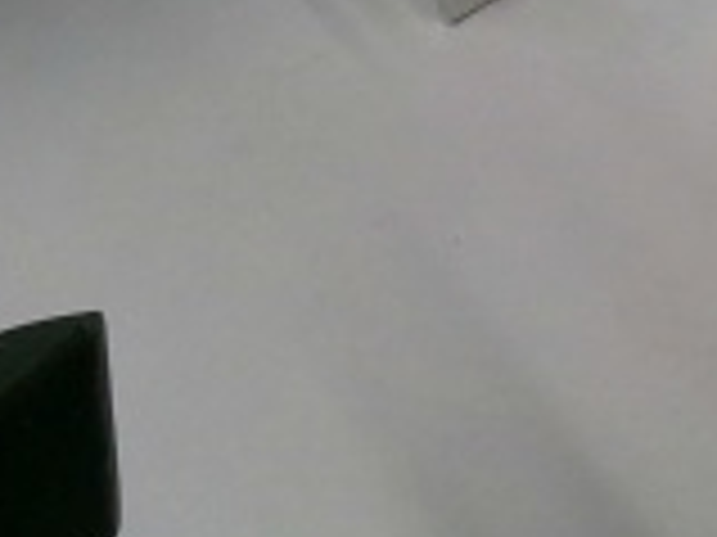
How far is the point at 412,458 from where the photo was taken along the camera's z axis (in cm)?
22.2

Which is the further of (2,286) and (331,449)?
(2,286)

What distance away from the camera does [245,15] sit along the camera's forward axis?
1.031 feet

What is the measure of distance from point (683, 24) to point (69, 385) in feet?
0.746

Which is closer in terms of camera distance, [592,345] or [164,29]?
[592,345]

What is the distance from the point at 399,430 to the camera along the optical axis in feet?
0.742

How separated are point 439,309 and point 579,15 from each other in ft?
0.330

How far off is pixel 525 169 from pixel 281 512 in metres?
0.106

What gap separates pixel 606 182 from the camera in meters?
0.245

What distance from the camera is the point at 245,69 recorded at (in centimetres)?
30.1

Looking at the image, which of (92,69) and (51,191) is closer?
(51,191)

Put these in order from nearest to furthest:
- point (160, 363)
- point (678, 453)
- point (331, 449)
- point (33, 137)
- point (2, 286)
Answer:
point (678, 453), point (331, 449), point (160, 363), point (2, 286), point (33, 137)

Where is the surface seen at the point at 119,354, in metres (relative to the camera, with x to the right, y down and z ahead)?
(-0.060, 0.022, 0.259)

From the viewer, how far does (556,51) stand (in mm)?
272

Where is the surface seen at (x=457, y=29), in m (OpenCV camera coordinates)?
(0.030, -0.070, 0.287)

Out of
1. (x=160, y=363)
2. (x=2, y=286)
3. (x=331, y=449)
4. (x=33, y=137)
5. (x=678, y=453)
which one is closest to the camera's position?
(x=678, y=453)

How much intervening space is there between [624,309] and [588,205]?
0.031 m

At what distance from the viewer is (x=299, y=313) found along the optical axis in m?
0.250

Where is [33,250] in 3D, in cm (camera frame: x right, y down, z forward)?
(-8.9, -0.5, 28.6)

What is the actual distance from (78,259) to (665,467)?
0.167 m

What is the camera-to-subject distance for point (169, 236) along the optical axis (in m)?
0.275

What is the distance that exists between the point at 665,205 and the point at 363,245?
78mm

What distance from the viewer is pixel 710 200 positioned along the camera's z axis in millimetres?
234
